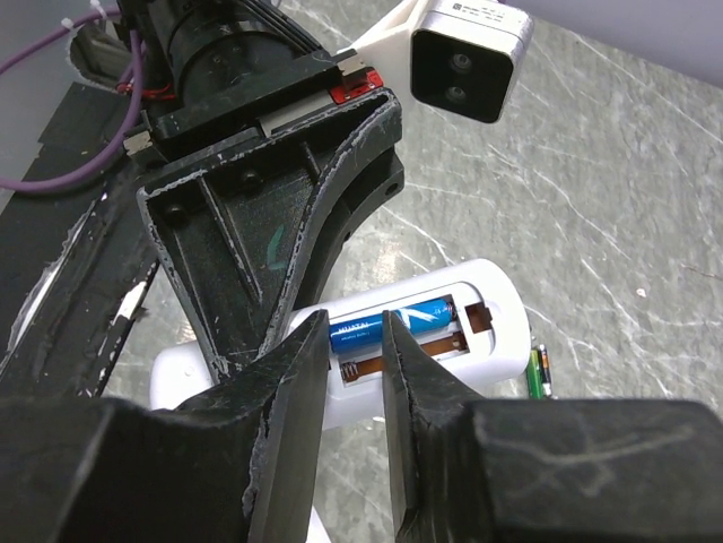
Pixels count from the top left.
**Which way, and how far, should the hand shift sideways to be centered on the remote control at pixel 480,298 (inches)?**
right: 1.7 inches

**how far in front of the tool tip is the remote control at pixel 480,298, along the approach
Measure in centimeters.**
1.2 centimeters

